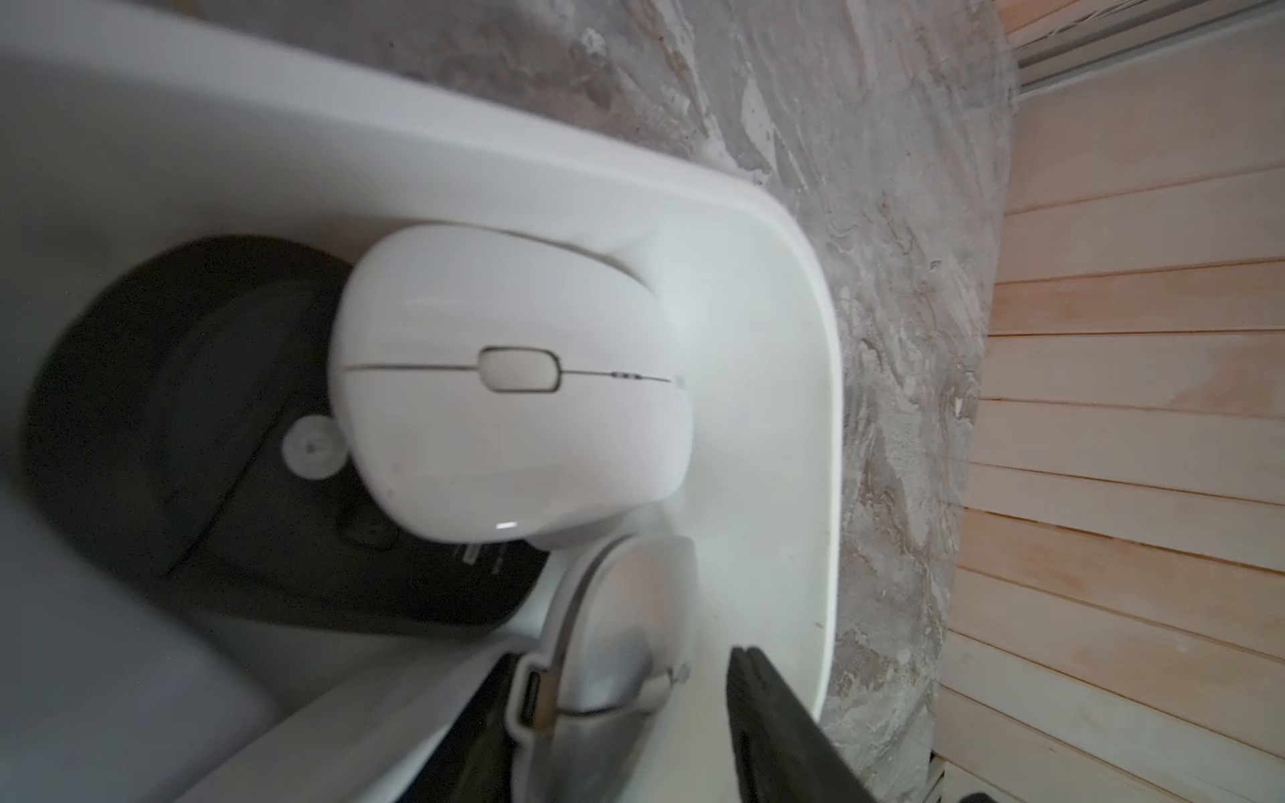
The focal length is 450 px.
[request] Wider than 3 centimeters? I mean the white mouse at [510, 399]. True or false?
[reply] true
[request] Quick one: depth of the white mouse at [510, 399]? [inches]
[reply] 3.2 inches
